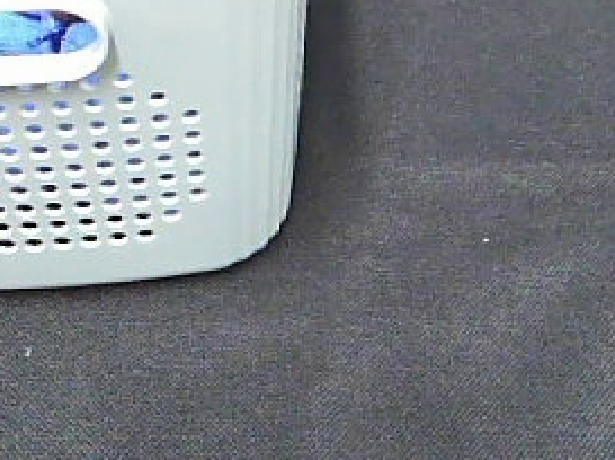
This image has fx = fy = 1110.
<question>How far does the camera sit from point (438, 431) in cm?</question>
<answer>40.2 cm</answer>
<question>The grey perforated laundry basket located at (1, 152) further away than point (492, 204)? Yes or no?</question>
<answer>No</answer>
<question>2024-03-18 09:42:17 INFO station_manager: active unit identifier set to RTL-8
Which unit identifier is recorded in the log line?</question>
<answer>The recorded unit identifier is RTL-8.</answer>
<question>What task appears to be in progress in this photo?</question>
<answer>Possibly approaching or handling a container.</answer>
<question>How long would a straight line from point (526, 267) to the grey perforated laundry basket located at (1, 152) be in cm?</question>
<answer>21.1 cm</answer>
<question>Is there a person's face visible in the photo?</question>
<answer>No, there is no face visible in the photo.</answer>
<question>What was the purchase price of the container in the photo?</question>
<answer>Cannot be determined from the photo.</answer>
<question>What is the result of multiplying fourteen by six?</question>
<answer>Eighty-four.</answer>
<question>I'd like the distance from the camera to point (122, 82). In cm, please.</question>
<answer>34.8 cm</answer>
